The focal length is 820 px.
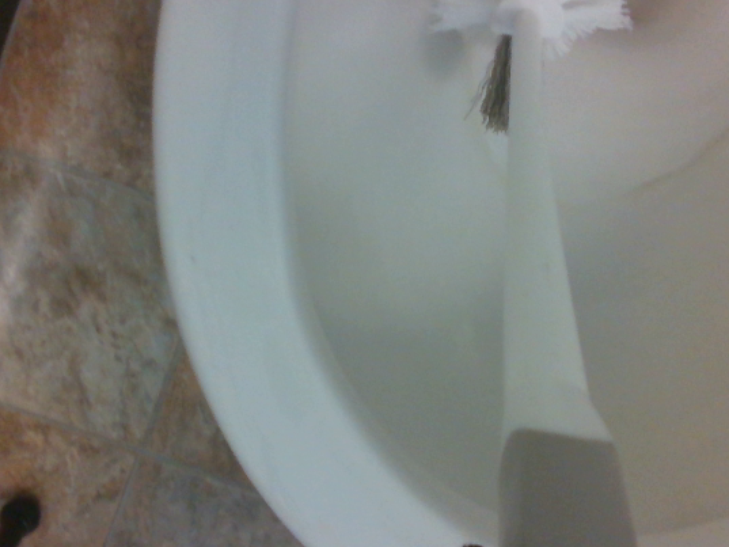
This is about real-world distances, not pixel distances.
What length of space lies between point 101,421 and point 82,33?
296 mm

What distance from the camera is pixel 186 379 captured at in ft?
2.148

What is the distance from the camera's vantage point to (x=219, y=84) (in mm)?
259

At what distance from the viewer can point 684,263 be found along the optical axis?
0.409 m

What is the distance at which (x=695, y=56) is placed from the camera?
45.8 centimetres

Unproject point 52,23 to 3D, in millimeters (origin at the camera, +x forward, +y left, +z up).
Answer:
(590, 225, 180)

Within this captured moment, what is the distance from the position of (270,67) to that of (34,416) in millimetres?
490

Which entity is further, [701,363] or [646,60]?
[646,60]

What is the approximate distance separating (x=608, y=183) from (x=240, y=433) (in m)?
0.264

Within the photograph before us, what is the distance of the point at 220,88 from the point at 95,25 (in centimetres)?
38.5

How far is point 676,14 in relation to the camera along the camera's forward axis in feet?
1.538

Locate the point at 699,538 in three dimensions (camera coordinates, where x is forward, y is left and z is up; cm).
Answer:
(30.7, -12.2, -9.6)

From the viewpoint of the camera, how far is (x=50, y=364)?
0.641 m

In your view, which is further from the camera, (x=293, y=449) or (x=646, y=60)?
(x=646, y=60)

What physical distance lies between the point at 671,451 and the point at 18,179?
0.488 m

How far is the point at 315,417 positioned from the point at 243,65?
11.7cm

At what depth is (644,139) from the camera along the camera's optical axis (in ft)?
1.484

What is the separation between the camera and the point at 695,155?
0.442 metres

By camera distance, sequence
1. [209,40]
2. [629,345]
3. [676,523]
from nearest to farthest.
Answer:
[209,40] → [676,523] → [629,345]

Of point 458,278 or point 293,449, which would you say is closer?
point 293,449

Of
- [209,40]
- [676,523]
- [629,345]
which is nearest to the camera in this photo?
[209,40]

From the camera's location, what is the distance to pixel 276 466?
0.272 metres

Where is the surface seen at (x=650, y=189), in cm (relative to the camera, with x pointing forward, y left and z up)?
(44.1, -15.1, 4.5)
